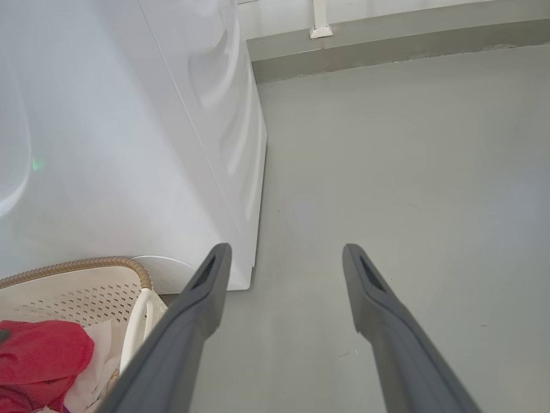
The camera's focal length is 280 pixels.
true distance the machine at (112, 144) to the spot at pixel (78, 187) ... 7 cm
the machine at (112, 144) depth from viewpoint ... 24 cm
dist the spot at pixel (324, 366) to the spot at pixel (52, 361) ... 32 cm
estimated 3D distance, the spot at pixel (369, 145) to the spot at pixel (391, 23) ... 59 cm
